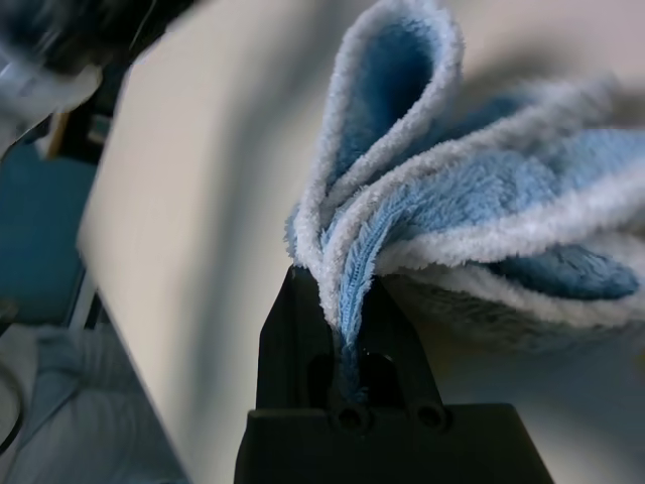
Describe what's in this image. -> A black gripper is pinching a fluffy blue and white cloth over a pale tabletop, with a blurry background off to the left.
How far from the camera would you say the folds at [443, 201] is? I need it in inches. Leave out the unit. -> 3.8
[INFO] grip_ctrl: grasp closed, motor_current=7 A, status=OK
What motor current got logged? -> 7 A
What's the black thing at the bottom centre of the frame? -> It's the gripper, with its jaws closed on something.
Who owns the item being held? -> Can't tell from the photo.
